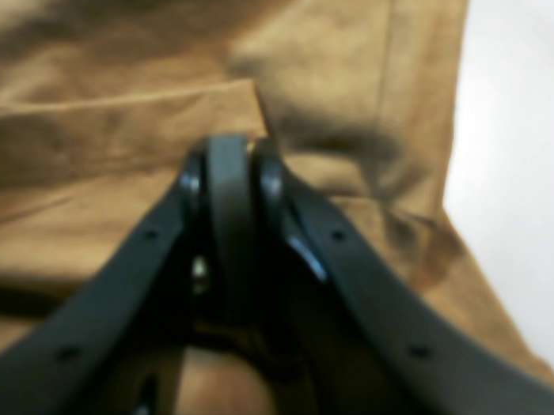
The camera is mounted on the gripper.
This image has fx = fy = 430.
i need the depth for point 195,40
14.3 cm.
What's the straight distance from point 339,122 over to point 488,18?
6.2 cm.
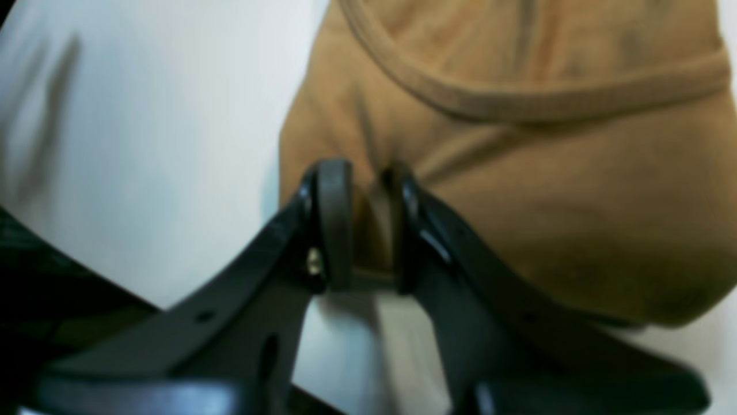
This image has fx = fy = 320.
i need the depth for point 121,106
20.4 cm.
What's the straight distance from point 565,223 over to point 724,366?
7.0 cm.
